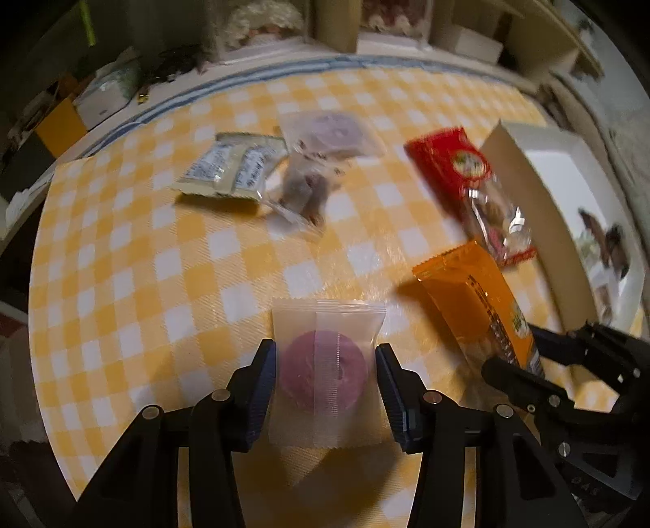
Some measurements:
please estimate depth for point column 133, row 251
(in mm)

Approximately 117 mm

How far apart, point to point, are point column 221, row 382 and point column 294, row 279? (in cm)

Approximately 5.9 cm

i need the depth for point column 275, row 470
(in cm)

Approximately 9.7 cm

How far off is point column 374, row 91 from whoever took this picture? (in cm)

Approximately 17.4 cm

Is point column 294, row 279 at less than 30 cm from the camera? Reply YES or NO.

YES

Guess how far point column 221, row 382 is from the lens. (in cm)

Approximately 10.4 cm

